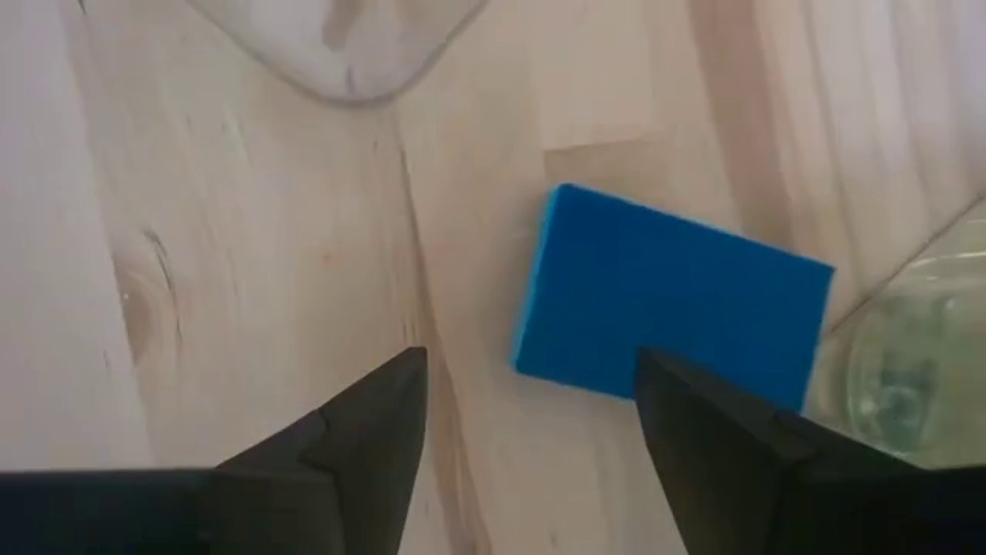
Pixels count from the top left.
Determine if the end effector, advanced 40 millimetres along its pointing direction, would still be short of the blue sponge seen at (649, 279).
Yes
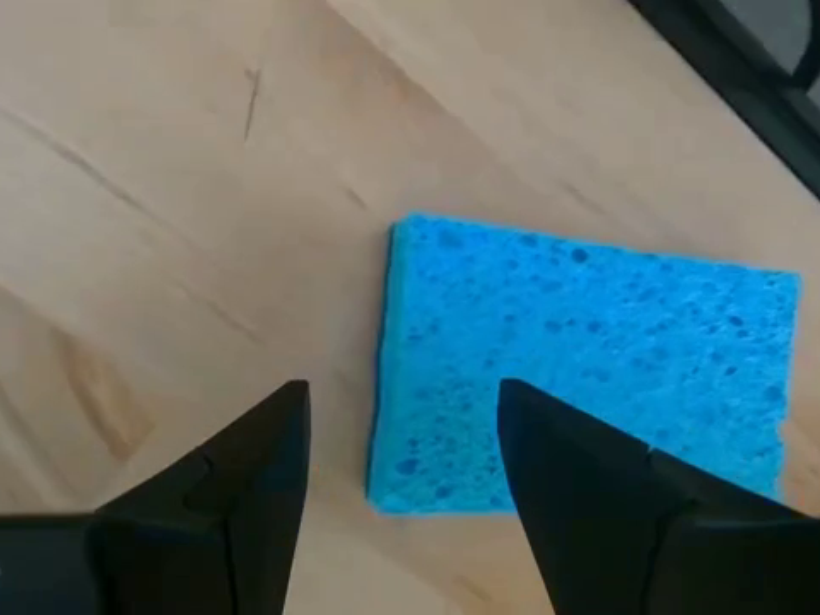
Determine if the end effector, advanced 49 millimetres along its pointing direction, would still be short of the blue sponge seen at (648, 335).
No
